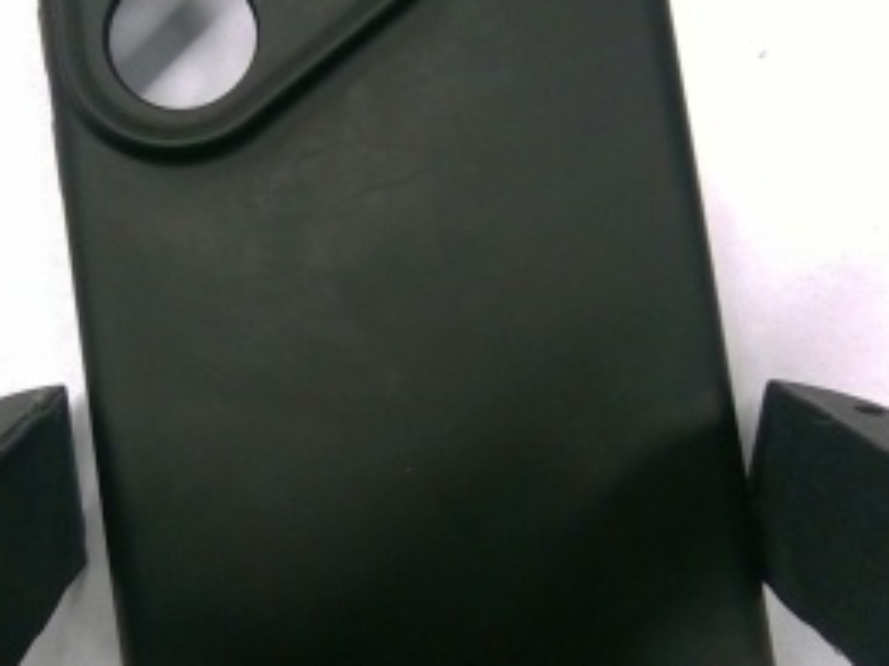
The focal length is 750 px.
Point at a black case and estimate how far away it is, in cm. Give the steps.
Location: (415, 421)
Edge pixels: (93, 401), (717, 322)
Size in pixels = sqrt((717 - 93)**2 + (401 - 322)**2) = 629 px
True size ~ 7.8 cm
Depth = focal length * true size / size in pixels = 750 * 7.8 / 629 = 9.3 cm
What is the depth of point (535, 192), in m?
0.093
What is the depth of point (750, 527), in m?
0.086
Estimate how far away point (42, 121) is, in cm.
10.1
